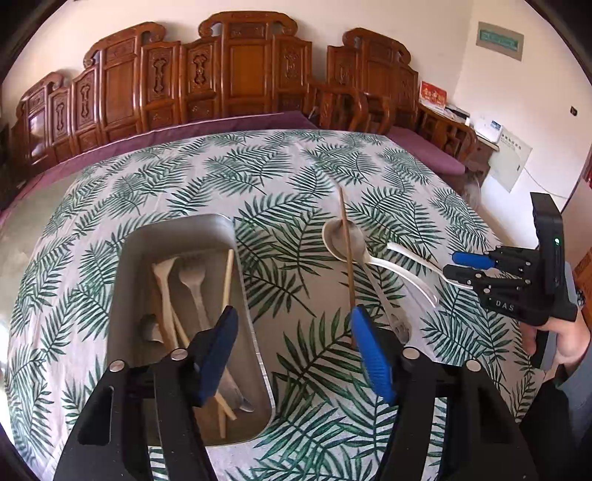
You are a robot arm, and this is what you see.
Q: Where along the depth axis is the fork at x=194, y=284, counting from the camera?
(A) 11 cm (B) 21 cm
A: B
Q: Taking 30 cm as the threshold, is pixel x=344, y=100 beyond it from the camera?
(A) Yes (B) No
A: A
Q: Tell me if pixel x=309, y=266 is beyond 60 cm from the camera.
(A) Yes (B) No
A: B
